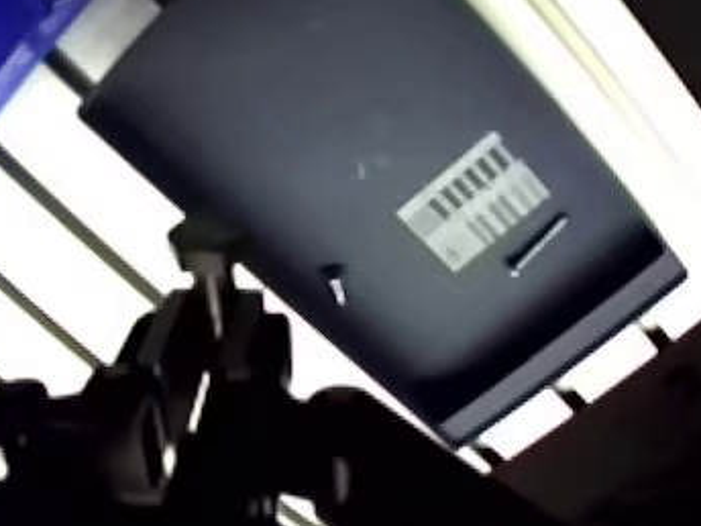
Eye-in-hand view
How far from the camera would you say pixel 512,151 is (cm)? Format: JSON
Answer:
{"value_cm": 29.2}
camera to pixel 225,213 distance pls
[cm] Format: JSON
Answer:
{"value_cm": 30.6}
Give me the depth of pixel 90,155. [cm] Format: JSON
Answer:
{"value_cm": 30.2}
From the camera, how far is pixel 304,357 (cm)? Format: JSON
Answer:
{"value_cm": 34.6}
Along the viewing direction, how far away is pixel 453,351 (cm)? Format: JSON
Answer:
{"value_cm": 33.7}
Quick one: pixel 410,310 nearer the lens than pixel 565,449? Format: JSON
Answer:
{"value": true}
How far is pixel 410,310 located from pixel 225,213 (cm)? Format: JSON
Answer:
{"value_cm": 8.7}
